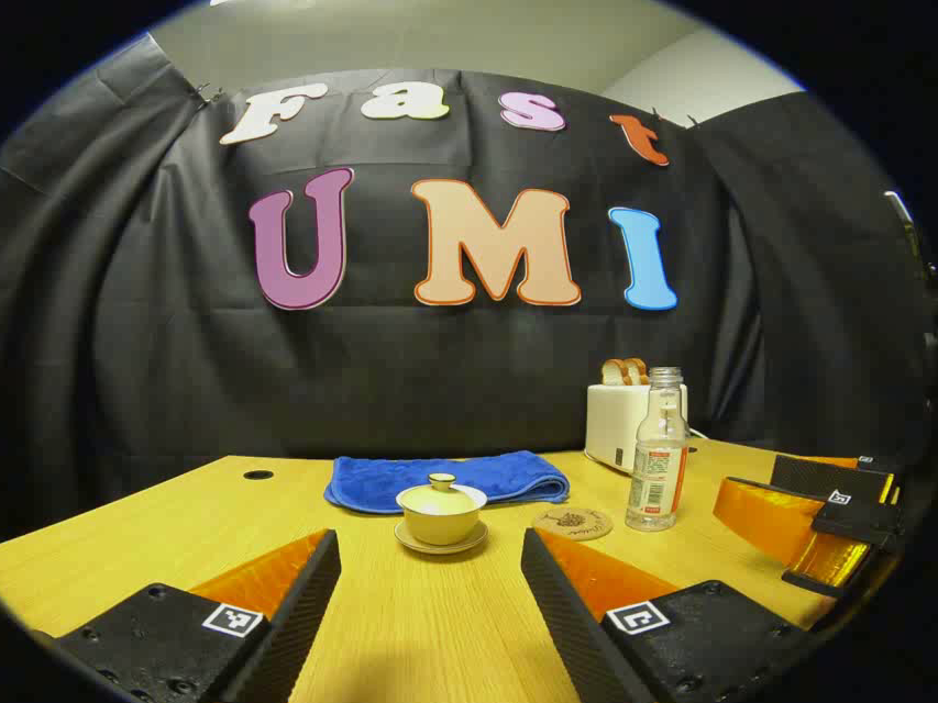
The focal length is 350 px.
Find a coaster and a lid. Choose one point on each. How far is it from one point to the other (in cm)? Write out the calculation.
Coaster: at (578, 523), depth ~ 32.3 cm
Lid: at (432, 499), depth ~ 28.9 cm
Gap across the image ~ 16.6 cm
Depth gap = 32.3 - 28.9 = 3.4 cm
Distance = sqrt(gap across the image**2 + depth gap**2) = sqrt(16.6**2 + 3.4**2) = 16.9 cm
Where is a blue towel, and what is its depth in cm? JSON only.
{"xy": [515, 477], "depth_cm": 45.9}
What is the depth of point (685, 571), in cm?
19.3
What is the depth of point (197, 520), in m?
0.317
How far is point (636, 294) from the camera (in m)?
0.654
